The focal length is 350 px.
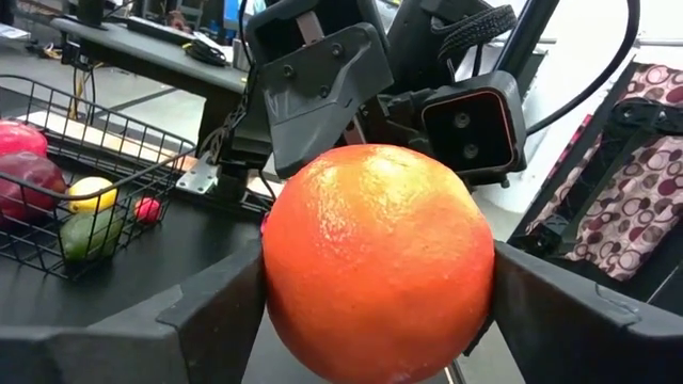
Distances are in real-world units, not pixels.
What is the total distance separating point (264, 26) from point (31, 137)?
1.564 feet

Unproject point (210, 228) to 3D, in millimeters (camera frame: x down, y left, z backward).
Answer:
(52, 207, -533)

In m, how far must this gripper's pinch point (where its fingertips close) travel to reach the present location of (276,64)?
0.095

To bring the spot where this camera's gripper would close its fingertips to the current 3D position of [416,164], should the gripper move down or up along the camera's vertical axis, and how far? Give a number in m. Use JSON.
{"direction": "up", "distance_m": 0.027}

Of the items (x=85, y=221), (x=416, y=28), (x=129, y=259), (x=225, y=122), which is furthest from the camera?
(x=225, y=122)

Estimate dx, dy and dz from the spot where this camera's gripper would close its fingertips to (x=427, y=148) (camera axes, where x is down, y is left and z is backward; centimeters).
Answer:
(-4.5, -3.6, -8.1)

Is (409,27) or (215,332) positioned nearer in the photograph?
(215,332)

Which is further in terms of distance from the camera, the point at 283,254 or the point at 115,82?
the point at 115,82

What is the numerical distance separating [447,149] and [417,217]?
0.120 meters

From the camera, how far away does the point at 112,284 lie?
1.253 ft

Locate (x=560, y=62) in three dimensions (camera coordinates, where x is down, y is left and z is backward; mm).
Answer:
(-1355, -2207, -3494)

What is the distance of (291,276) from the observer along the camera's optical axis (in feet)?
0.287

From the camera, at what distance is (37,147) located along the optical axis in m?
0.453

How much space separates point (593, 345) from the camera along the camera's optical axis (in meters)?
0.063

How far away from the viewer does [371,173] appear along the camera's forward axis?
0.297ft

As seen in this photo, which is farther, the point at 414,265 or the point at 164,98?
the point at 164,98

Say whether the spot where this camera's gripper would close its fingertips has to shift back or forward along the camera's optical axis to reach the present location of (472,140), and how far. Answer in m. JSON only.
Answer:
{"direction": "forward", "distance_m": 0.076}

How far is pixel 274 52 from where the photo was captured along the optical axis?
0.546ft

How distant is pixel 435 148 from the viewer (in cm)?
19.7

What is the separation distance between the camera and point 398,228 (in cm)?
8.4

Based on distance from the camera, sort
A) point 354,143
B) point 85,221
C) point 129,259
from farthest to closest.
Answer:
point 129,259 > point 85,221 > point 354,143

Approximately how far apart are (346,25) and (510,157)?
0.106m

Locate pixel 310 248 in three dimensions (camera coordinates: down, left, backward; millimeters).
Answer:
(13, 9, -86)

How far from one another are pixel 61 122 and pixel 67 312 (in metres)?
0.462

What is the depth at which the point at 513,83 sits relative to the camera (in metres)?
0.181

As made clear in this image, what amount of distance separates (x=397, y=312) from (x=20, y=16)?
5.216 metres

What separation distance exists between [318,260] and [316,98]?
8.0 centimetres
